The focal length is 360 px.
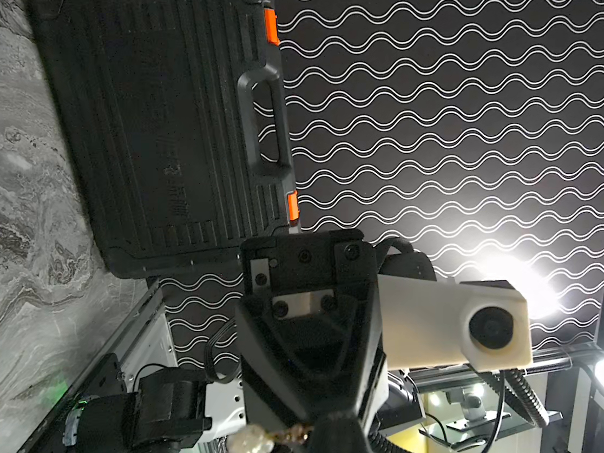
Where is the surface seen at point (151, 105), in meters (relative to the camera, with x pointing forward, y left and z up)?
(0.482, 0.185, 0.141)

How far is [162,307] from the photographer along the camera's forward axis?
0.74 m

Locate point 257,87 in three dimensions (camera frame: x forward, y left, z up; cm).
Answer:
(57.3, 6.4, 19.9)

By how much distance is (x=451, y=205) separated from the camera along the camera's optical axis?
671 millimetres

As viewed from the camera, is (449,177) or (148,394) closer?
(148,394)

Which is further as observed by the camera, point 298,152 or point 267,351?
point 298,152

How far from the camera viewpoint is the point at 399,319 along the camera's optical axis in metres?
0.20

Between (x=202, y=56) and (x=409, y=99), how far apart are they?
1.148ft

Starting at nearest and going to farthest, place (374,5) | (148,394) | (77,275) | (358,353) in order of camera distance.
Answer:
1. (358,353)
2. (148,394)
3. (77,275)
4. (374,5)

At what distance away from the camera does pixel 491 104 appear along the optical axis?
622mm

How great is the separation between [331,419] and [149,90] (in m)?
0.48

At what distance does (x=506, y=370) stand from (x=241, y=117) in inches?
16.04

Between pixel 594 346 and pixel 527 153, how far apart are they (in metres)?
0.46

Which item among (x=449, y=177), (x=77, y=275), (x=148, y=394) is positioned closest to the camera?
(x=148, y=394)

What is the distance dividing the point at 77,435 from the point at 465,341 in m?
0.43

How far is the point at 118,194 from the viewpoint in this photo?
0.51 m

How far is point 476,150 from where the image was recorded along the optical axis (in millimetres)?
643

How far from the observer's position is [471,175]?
655mm

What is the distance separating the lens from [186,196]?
51.2 centimetres

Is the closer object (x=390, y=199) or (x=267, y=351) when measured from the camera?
(x=267, y=351)

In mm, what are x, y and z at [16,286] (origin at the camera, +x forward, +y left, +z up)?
(398, 284, -57)

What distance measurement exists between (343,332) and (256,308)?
4.9 cm

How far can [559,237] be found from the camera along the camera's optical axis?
68.0 centimetres
